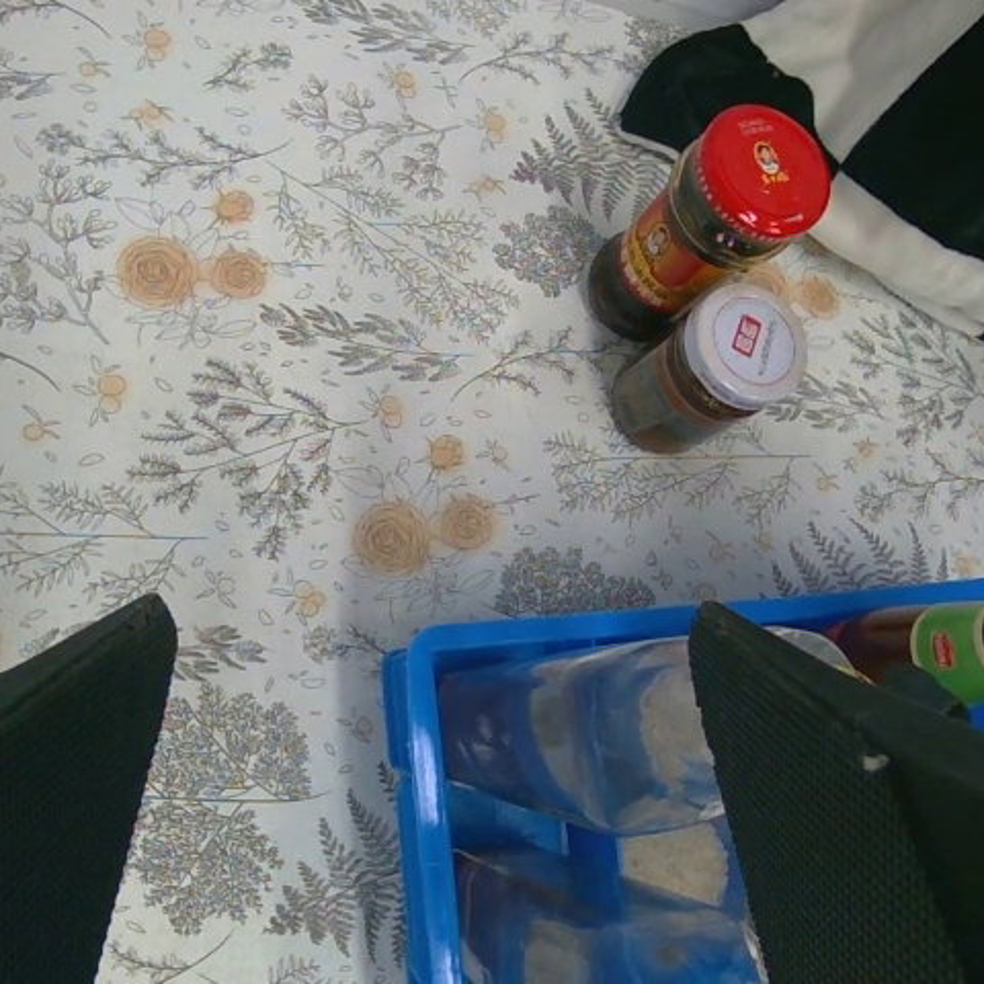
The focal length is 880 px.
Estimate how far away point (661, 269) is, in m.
0.445
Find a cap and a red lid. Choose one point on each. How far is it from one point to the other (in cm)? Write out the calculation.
Cap: pixel (741, 329), depth ≈ 41.8 cm
Red lid: pixel (765, 173), depth ≈ 39.1 cm
Difference across the image ≈ 6.5 cm
Depth difference = 41.8 − 39.1 = 2.7 cm
Total distance = √(difference across the image² + depth difference²) = √(6.5² + 2.7²) = 7.0 cm
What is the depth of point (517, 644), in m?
0.368
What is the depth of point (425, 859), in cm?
33.9
